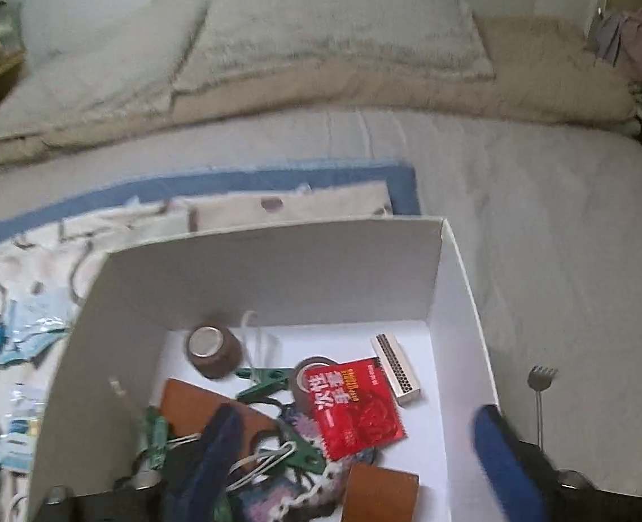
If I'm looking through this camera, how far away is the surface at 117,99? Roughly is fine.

64cm

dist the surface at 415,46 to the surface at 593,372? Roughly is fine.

68cm

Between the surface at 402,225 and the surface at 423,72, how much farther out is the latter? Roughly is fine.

41cm

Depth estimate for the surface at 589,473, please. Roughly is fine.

20cm

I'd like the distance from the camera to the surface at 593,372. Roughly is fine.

27cm

